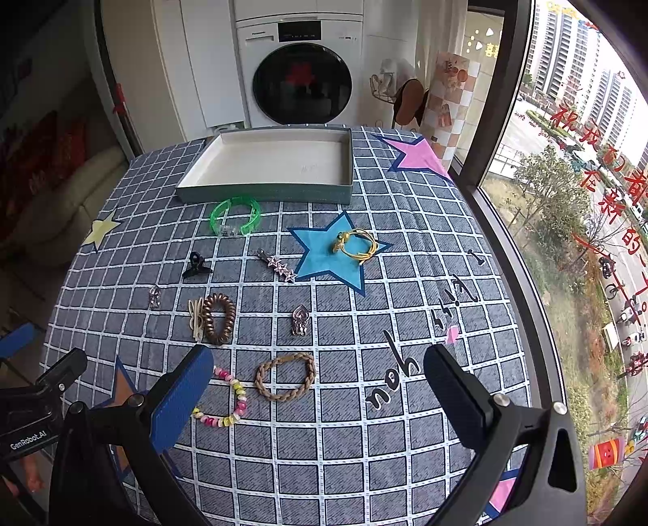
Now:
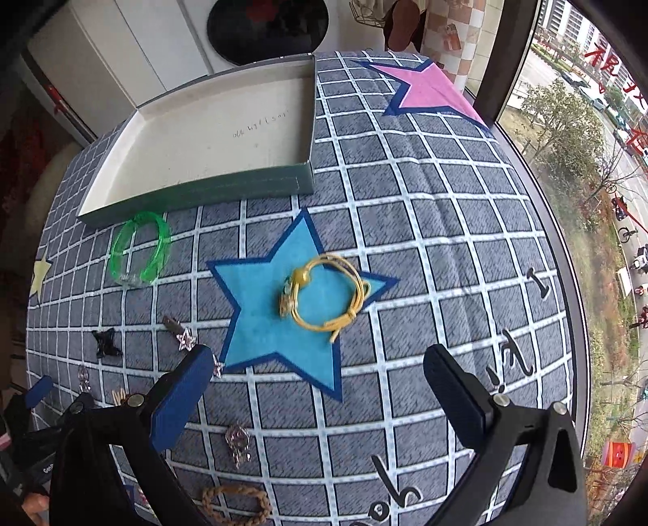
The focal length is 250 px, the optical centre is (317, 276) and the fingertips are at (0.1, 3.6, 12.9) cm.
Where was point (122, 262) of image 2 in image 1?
[217, 223]
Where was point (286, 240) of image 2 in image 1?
[335, 222]
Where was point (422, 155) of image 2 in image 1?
[407, 193]
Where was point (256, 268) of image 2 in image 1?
[319, 233]
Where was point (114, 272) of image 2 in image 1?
[214, 227]
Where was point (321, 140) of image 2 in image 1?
[352, 180]
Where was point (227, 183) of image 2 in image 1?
[302, 189]
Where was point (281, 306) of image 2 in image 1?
[333, 249]
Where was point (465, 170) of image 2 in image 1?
[432, 202]
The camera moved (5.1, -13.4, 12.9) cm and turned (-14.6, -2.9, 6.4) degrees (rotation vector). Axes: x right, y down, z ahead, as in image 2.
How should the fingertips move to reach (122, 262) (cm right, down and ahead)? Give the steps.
In image 1: (217, 223)
Lens distortion: large, but it has little effect on this depth
With the camera's turn undone = (217, 223) rotated by (14.6, 2.9, -6.4) degrees = (214, 165)
Shift in y = 165 - 262 = -97 px
Pixels from centre = 165 - 276 = -111 px
Depth = (focal length × move down - pixels from centre × move ahead) / shift = (250 × (-13.4) - (-111) × 12.9) / (-97) = (-3350 - (-1431.9)) / (-97) = -1918.1 / (-97) = 19.8 cm
Right of the camera ≈ -20.0 cm
Down from the camera ≈ -1.4 cm
From the fingertips = (right, down, depth) - fingertips = (-20.0, -1.4, 19.8) - (0.1, 3.6, 12.9) = (-20.1, -5.0, 6.9) cm
Is that point where the fingertips would close? no
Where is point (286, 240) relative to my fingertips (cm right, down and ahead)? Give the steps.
In image 1: (335, 222)
Lens distortion: small
With the camera's turn undone = (335, 222) rotated by (14.6, 2.9, -6.4) degrees = (340, 147)
Shift in y = 147 - 240 = -93 px
Pixels from centre = 147 - 276 = -129 px
Depth = (focal length × move down - pixels from centre × move ahead) / shift = (250 × (-13.4) - (-129) × 12.9) / (-93) = (-3350 - (-1664.1)) / (-93) = -1685.9 / (-93) = 18.1 cm
Right of the camera = (x - centre x) × depth / focal length = (286 - 317) × 18.1 / 250 = -2.2 cm
Down from the camera = (y - centre y) × depth / focal length = (240 - 276) × 18.1 / 250 = -2.6 cm
From the fingertips = (right, down, depth) - fingertips = (-2.2, -2.6, 18.1) - (0.1, 3.6, 12.9) = (-2.3, -6.2, 5.2) cm
Is that point where the fingertips would close? no
